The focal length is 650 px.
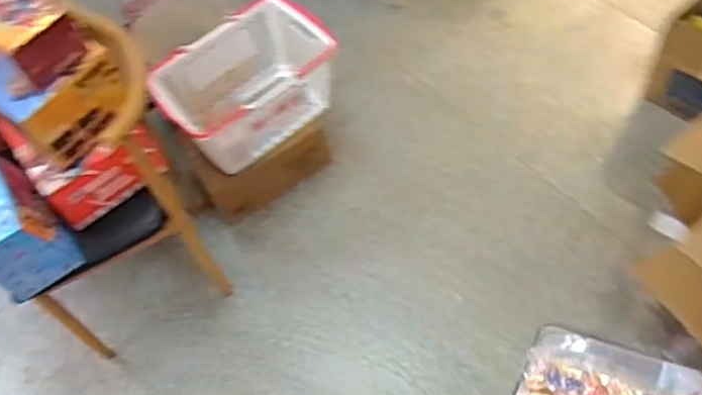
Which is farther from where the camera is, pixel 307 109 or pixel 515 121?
pixel 515 121

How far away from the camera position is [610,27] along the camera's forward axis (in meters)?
1.987

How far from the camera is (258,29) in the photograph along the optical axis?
71.91 inches

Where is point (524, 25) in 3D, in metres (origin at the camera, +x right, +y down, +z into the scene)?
(0.557, -0.555, 2.127)

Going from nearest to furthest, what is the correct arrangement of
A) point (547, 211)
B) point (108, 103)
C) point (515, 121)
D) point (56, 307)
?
point (108, 103) → point (56, 307) → point (547, 211) → point (515, 121)

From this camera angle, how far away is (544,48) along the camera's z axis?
2.092m

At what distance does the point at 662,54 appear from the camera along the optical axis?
171.4cm

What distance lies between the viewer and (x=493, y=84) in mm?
2077

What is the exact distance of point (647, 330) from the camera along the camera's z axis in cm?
154.6

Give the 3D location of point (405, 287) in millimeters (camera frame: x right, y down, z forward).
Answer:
(136, 229, 1661)

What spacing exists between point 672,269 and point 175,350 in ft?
3.839

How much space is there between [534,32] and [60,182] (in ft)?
5.005

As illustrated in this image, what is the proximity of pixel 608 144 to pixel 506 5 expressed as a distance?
618 mm

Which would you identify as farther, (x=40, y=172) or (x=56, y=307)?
(x=56, y=307)

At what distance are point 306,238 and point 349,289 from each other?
8.33 inches

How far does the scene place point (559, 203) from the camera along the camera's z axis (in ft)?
5.716

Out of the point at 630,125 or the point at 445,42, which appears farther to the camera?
the point at 445,42

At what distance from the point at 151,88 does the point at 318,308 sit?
0.705 meters

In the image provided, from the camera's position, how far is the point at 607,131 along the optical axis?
1.862m

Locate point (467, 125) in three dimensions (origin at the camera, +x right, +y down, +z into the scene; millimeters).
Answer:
(353, -220, 2009)

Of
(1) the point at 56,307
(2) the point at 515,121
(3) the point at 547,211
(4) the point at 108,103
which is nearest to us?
(4) the point at 108,103

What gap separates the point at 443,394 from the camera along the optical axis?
1.534 metres

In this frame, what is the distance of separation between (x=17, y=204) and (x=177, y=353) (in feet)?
2.032
